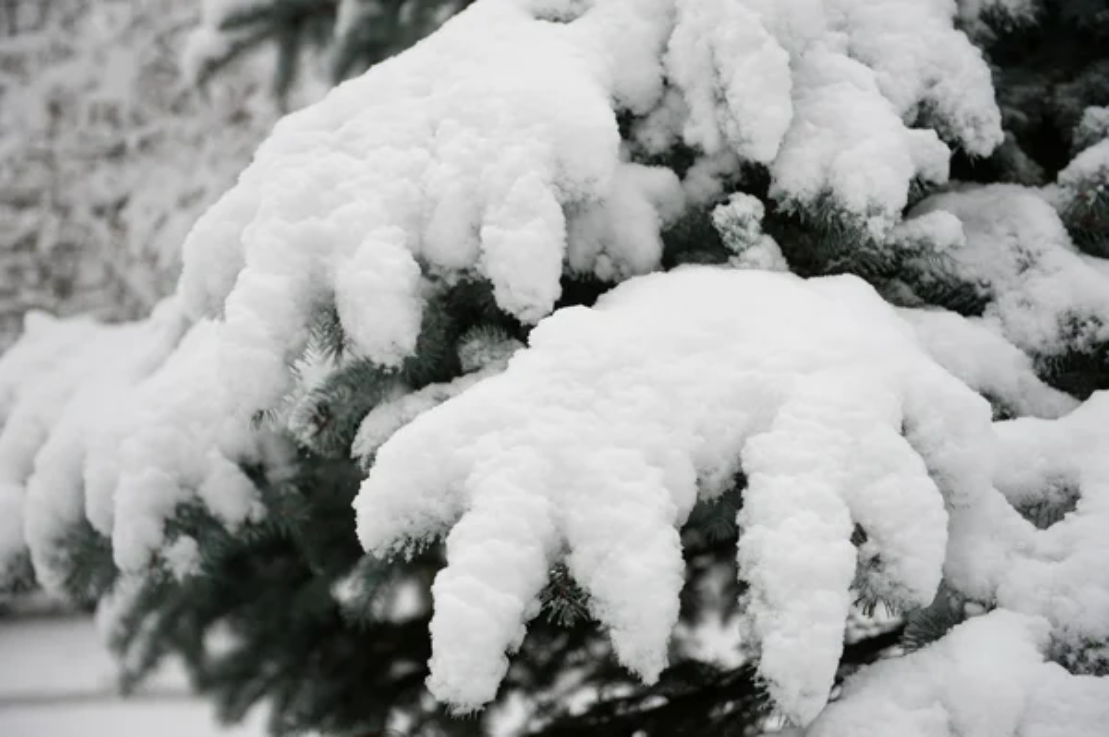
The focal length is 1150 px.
Question: Sanity check: how long is the clump of snow at <677, 446> really?
A: 450 millimeters
B: 721 millimeters
Answer: A

Question: Camera-to-clump of snow at <677, 446> range?
A: 408 millimeters
B: 832 millimeters
C: 200 millimeters
D: 98 millimeters
Answer: B

